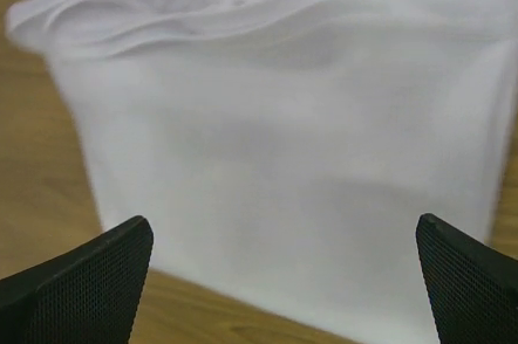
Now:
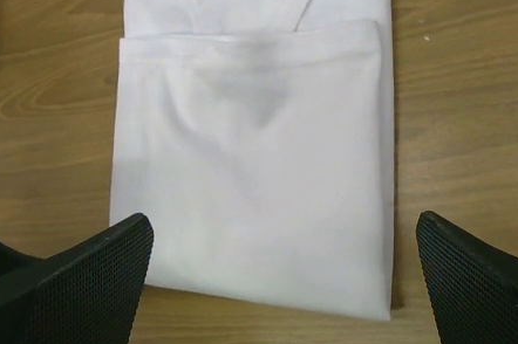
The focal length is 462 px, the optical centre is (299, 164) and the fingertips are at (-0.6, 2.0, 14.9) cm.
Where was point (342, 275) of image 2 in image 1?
[402, 312]
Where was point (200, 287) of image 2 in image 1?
[214, 286]
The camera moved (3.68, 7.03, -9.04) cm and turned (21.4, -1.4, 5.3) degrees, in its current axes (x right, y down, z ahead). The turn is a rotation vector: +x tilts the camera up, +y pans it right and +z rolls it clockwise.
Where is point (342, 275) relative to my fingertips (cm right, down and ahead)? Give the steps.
In image 1: (402, 312)
Lens distortion: small
Without the rotation = (402, 312) rotated by (-21.4, 1.4, -5.3) degrees = (464, 527)
Disparity in y = 527 - 275 = 252 px
Pixels from centre = 527 - 164 = 363 px
Depth = (focal length * move down - pixels from centre * move ahead) / disparity = (462 * 7.03 - 363 * (-9.04)) / 252 = (3247.86 - (-3281.52)) / 252 = 6529.38 / 252 = 25.9 cm
Right of the camera = (x - centre x) * depth / focal length = (342 - 299) * 25.9 / 462 = 2.4 cm
Down from the camera = (y - centre y) * depth / focal length = (275 - 164) * 25.9 / 462 = 6.2 cm
Offset = (right, down, depth) - fingertips = (2.4, 6.2, 25.9) - (-0.6, 2.0, 14.9) = (3.0, 4.2, 11.0) cm
Between the fingers? no
